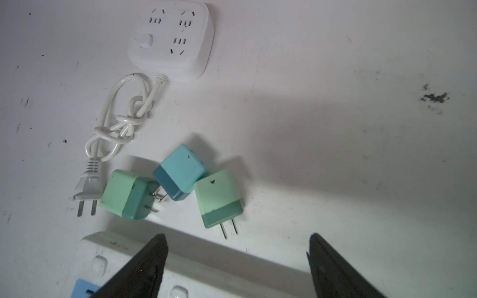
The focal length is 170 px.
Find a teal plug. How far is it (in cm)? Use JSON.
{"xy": [128, 198], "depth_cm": 17.5}
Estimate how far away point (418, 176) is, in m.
0.174
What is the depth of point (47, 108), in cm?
24.4
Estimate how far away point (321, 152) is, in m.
0.189
